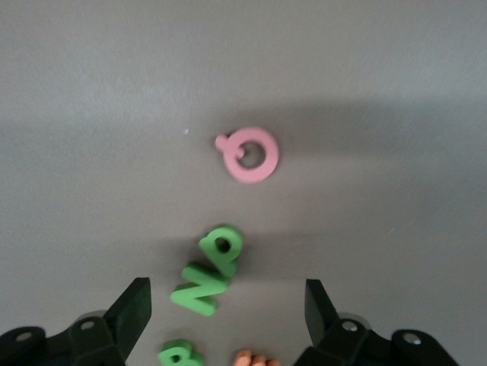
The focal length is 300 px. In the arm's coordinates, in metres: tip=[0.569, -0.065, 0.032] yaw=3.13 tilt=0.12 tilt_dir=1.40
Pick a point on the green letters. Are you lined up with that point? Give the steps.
Green letters: at (212, 287)
Spot straight below the gripper: (231, 270)
Offset right in the picture: about -0.013 m
Offset up in the picture: about -0.012 m
Picture right, in the arm's axes = (cos(yaw), sin(yaw)) = (cos(3.13), sin(3.13)) = (-1.000, 0.012)
Picture up, in the arm's axes = (-sin(yaw), cos(yaw)) = (-0.012, -1.000)
Move = offset right * picture right + offset up * picture up = -0.013 * (-1.000, 0.012) + (-0.012) * (-0.012, -1.000) = (0.013, 0.012) m
Goal = tip + move = (0.569, -0.065) + (0.013, 0.012) = (0.582, -0.053) m
Length of the move = sqrt(0.013^2 + 0.012^2) = 0.018 m
Lined up (within 0.02 m)? 0.018 < 0.02, so yes
